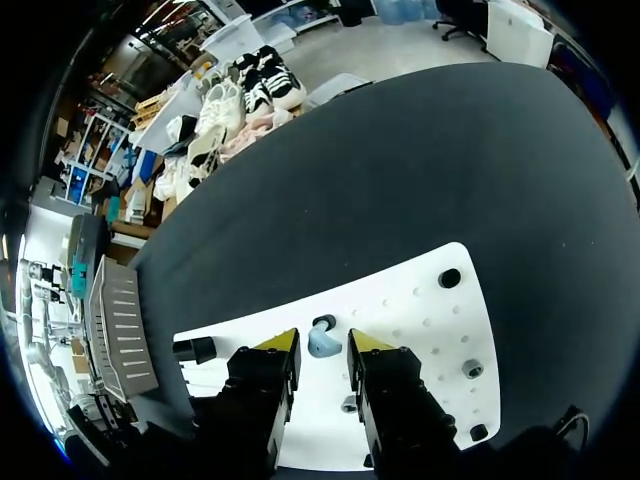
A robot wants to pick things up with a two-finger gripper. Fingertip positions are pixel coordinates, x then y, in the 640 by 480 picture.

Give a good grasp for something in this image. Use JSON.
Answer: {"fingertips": [[326, 363], [340, 308]]}

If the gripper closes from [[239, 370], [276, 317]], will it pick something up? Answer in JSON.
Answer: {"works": false, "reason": "misses"}

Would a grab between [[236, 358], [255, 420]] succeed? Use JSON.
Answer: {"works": false, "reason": "misses"}

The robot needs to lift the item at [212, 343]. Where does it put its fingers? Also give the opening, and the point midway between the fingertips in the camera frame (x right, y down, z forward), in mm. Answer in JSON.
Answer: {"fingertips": [[209, 315], [220, 379]], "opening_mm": 60, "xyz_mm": [-97, 85, 153]}

